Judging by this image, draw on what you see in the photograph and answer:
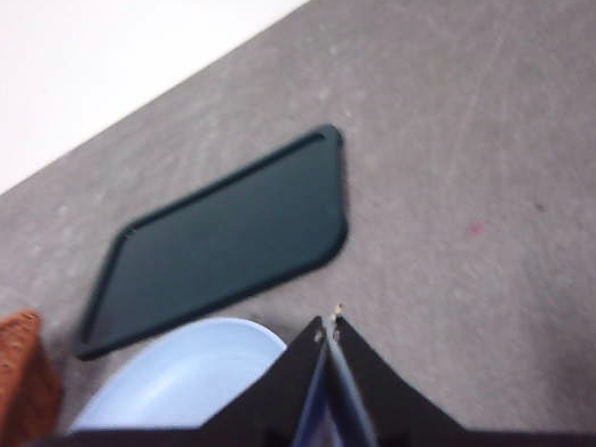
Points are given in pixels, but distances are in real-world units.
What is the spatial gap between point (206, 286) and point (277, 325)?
88mm

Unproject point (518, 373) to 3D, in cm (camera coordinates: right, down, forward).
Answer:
(10.2, 6.9, 23.3)

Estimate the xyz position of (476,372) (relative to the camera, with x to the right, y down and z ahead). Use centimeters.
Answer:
(8.6, 7.2, 24.5)

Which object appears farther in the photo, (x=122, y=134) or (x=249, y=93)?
(x=122, y=134)

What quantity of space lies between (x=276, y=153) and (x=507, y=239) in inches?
9.71

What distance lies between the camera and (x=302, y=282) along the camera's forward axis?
1.167 feet

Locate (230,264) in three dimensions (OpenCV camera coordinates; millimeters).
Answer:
(-53, 32, 408)

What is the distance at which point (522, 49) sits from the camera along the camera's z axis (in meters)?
0.387

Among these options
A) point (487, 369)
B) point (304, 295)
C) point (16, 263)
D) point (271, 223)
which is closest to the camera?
point (487, 369)

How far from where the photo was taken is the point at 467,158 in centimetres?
34.3

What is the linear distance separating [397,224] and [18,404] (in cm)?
28.8

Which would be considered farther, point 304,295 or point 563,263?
point 304,295

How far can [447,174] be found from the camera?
344mm

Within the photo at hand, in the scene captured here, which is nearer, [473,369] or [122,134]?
[473,369]

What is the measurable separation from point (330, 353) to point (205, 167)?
1.545 feet

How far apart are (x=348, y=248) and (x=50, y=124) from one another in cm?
70.0

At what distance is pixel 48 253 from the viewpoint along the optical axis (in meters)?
0.646

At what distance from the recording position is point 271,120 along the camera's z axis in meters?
0.546

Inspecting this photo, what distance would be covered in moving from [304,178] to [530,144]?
177 millimetres

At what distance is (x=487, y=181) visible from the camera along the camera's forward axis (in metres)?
0.319

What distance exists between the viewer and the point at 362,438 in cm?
8.3

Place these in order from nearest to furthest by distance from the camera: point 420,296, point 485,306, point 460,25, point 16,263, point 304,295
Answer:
1. point 485,306
2. point 420,296
3. point 304,295
4. point 460,25
5. point 16,263

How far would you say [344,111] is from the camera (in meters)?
0.475
